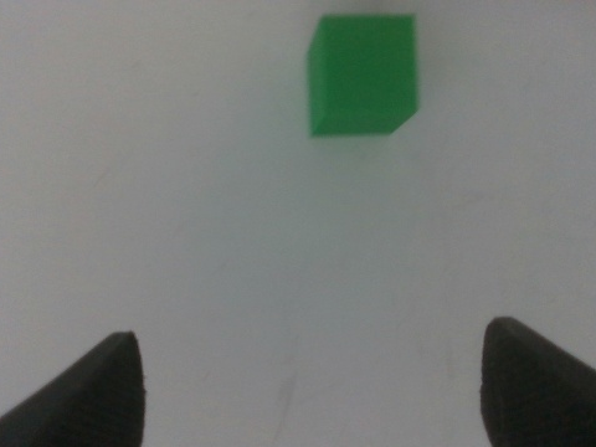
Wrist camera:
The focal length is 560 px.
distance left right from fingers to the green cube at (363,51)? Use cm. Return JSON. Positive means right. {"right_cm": 2.8}
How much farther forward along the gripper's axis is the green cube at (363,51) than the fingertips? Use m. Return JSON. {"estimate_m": 0.200}
